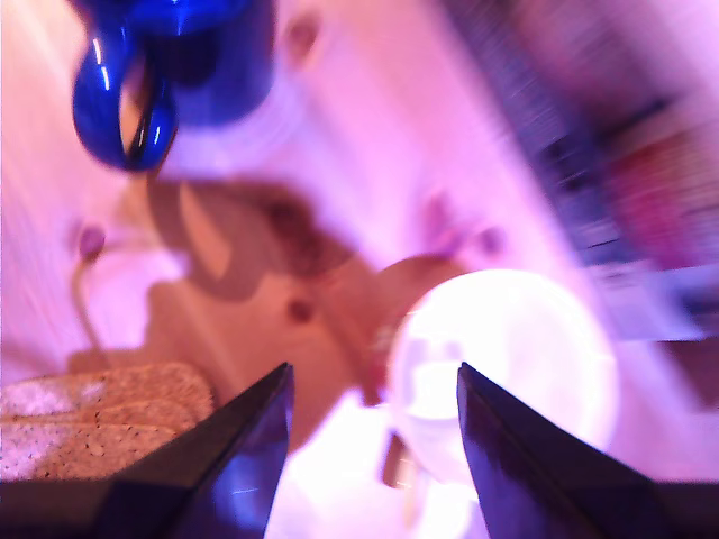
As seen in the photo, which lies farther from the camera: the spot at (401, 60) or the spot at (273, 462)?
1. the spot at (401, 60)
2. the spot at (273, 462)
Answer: 1. the spot at (401, 60)
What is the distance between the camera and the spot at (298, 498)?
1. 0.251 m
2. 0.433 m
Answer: 1. 0.251 m
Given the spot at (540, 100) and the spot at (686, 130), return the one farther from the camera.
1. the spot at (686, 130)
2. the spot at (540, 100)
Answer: 2. the spot at (540, 100)
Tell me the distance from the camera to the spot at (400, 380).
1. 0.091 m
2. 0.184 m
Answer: 2. 0.184 m
